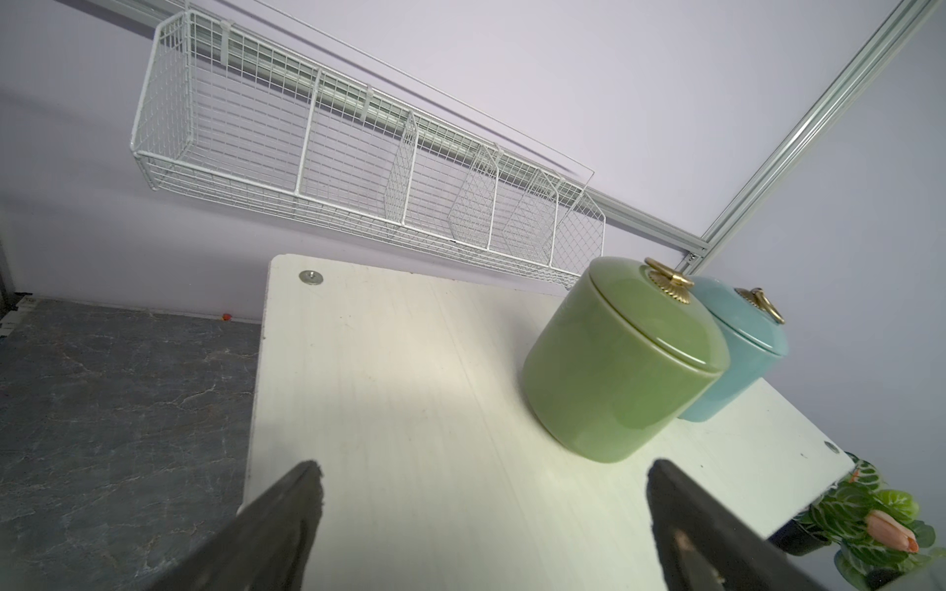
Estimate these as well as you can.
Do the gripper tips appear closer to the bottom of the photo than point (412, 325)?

yes

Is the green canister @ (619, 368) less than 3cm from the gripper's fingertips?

no

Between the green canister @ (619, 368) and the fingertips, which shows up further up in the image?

the green canister @ (619, 368)

